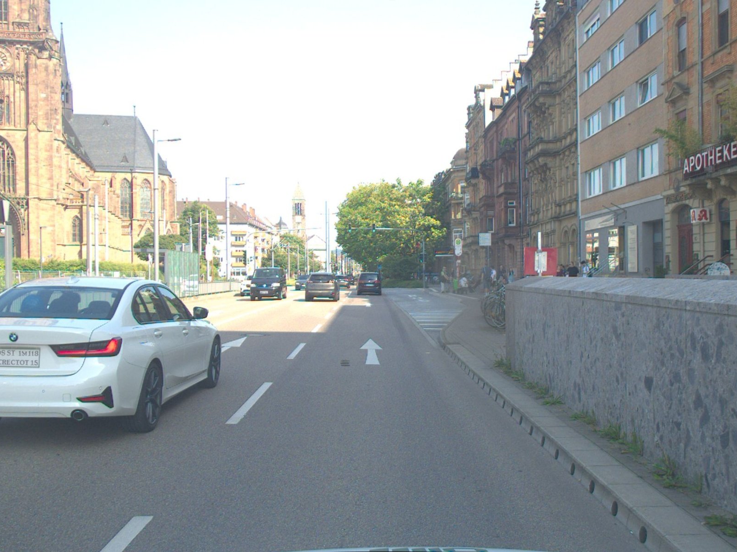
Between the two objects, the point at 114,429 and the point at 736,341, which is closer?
the point at 736,341

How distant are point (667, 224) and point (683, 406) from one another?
1146 inches

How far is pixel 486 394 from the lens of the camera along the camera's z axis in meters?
9.93

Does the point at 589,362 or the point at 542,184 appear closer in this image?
the point at 589,362

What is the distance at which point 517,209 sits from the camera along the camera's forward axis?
6376cm

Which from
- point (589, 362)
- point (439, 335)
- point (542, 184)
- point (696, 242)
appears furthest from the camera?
point (542, 184)

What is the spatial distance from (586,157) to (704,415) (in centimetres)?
4153

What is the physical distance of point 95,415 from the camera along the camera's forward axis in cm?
595

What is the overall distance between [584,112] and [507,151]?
1909cm

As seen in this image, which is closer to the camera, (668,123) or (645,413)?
(645,413)

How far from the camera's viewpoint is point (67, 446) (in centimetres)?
582

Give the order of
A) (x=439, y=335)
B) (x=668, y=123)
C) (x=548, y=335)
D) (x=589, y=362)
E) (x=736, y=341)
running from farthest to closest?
(x=668, y=123)
(x=439, y=335)
(x=548, y=335)
(x=589, y=362)
(x=736, y=341)

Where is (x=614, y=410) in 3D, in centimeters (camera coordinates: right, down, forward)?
(217, 113, 651)

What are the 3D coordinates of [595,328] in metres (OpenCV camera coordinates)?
(2.24, 0.49, 7.29)

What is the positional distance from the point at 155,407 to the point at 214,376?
336 centimetres

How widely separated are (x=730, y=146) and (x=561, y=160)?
25940mm

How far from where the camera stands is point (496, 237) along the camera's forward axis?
74.4 metres

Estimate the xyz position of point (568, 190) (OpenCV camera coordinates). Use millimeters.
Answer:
(13447, -5457, 49540)

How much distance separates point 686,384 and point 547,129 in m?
50.7

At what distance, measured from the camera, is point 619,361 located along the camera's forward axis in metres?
6.54

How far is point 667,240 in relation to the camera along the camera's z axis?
32237 mm

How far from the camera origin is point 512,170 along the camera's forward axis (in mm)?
65256

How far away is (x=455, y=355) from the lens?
14.3 m
